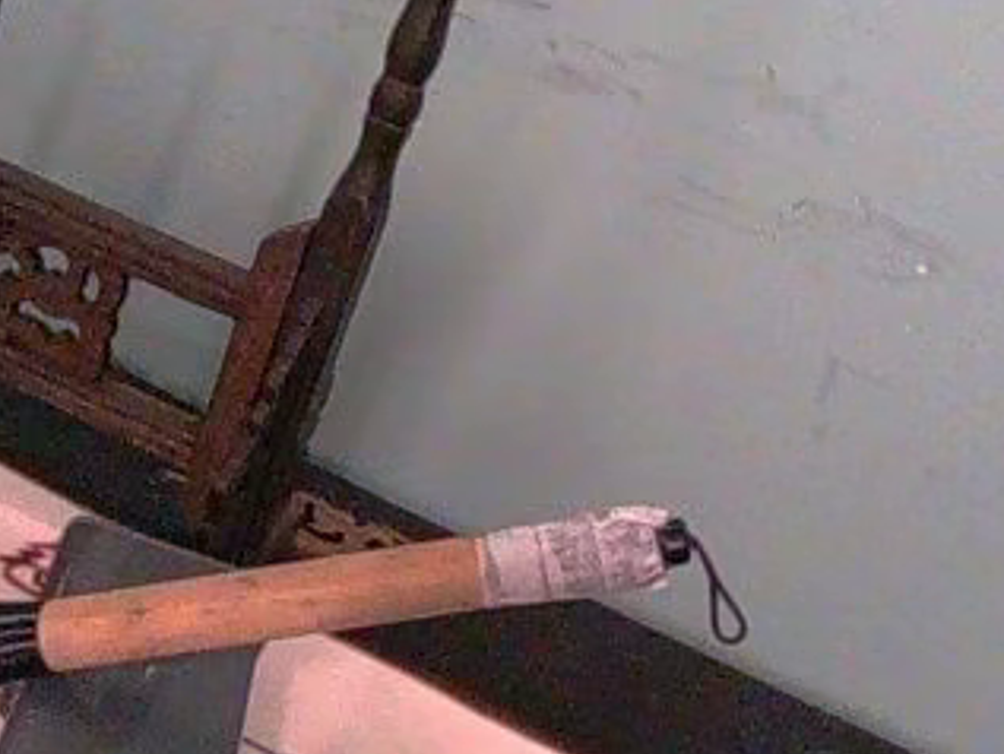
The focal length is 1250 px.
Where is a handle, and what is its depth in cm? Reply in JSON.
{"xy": [609, 549], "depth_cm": 21.3}
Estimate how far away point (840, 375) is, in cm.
40.3
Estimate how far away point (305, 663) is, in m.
0.36
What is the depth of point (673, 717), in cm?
40.2
